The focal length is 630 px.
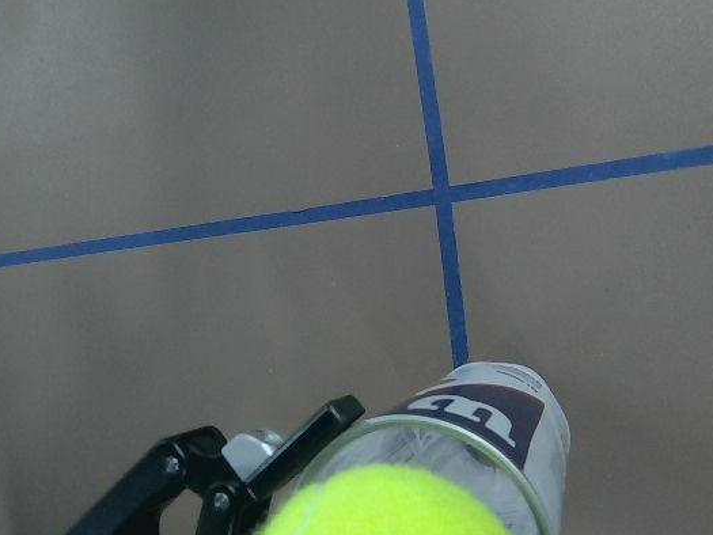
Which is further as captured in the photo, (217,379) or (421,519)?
(217,379)

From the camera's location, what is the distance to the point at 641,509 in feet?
1.156

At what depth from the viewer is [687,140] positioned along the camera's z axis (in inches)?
13.57

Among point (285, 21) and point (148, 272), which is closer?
point (285, 21)

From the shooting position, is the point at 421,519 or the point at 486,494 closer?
the point at 421,519

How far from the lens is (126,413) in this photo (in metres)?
0.448

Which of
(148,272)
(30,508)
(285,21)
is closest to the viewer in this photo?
(285,21)

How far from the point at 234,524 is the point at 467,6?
1.058 feet

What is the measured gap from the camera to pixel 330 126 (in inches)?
15.85

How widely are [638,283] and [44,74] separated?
44.1 cm

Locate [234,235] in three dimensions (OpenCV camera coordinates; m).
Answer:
(-0.083, -0.022, 0.423)

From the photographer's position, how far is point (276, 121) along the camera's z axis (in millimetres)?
414

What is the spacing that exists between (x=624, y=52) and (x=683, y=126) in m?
0.053

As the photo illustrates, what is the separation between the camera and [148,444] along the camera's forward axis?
1.453 ft

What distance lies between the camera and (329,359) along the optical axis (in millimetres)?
404

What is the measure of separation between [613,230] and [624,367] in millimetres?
76

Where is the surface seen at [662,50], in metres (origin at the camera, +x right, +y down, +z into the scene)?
(0.168, -0.119, 0.348)

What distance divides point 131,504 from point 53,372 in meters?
0.326

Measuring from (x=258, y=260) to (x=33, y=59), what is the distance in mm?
248

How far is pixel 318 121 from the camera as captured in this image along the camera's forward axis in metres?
0.405

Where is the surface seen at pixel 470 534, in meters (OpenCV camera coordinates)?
(0.022, 0.051, 0.123)

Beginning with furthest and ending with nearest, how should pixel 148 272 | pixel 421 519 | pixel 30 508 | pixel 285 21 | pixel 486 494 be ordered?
pixel 30 508, pixel 148 272, pixel 285 21, pixel 486 494, pixel 421 519

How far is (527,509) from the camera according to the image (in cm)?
17.5
